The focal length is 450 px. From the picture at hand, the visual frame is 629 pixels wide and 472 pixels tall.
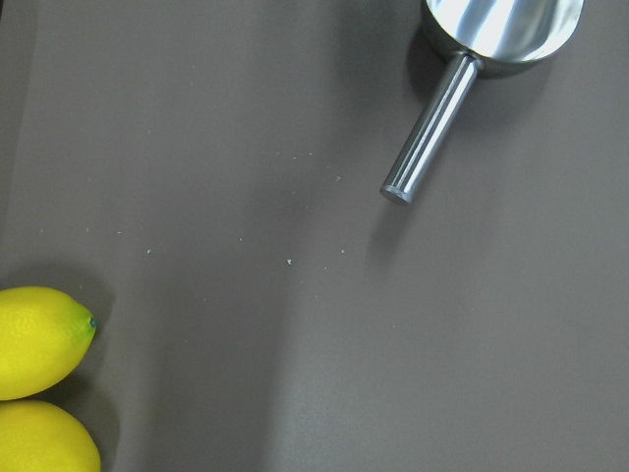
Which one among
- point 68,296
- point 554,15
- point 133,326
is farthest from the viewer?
point 133,326

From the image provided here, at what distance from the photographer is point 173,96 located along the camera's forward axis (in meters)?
0.32

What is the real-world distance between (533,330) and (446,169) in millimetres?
124

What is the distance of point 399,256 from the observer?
310 millimetres

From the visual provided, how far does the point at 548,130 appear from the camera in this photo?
30.8 cm

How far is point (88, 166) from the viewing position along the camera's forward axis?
0.32 meters

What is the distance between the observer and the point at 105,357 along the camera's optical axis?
31.6 cm

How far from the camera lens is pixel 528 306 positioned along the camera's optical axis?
0.31m

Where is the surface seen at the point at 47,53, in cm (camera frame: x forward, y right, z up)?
(31.9, -18.9, 12.8)

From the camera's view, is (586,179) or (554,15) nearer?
(554,15)

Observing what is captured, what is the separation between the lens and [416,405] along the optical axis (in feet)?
1.01

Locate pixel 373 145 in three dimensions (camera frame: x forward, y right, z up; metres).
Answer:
(0.311, 0.040, 0.061)

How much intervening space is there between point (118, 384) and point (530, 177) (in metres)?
0.32

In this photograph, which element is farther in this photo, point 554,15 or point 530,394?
point 530,394

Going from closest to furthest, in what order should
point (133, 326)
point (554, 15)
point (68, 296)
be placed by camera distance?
1. point (554, 15)
2. point (68, 296)
3. point (133, 326)

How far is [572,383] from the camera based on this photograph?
1.003 feet

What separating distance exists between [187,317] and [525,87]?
0.28 metres

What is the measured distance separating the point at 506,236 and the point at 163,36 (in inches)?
10.77

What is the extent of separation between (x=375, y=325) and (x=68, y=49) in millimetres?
289

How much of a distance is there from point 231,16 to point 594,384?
1.158 feet

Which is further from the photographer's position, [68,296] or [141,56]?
[141,56]

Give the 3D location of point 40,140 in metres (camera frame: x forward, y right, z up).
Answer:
(0.318, -0.193, 0.066)

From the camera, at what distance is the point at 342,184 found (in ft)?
1.02
